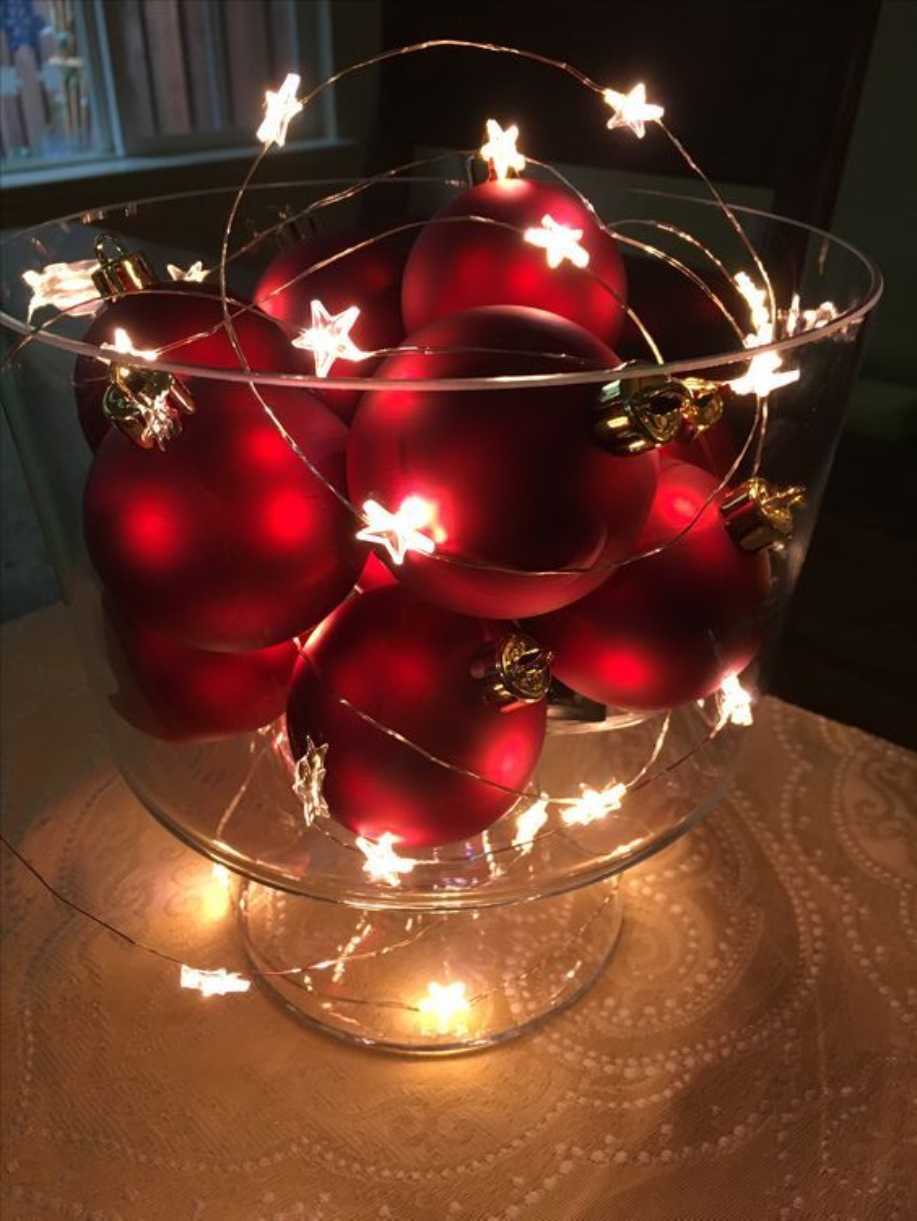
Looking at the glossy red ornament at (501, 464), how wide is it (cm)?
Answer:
6.4 centimetres
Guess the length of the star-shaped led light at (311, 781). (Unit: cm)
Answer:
2.2 centimetres
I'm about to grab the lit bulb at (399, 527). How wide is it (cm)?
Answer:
1.5 centimetres
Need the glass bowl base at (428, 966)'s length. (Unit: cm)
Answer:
10.4 centimetres
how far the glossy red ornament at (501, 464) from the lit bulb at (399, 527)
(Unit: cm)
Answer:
2.6 centimetres
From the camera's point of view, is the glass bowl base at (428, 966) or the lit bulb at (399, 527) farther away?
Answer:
The glass bowl base
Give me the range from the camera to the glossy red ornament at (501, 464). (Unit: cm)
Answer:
30.4 centimetres
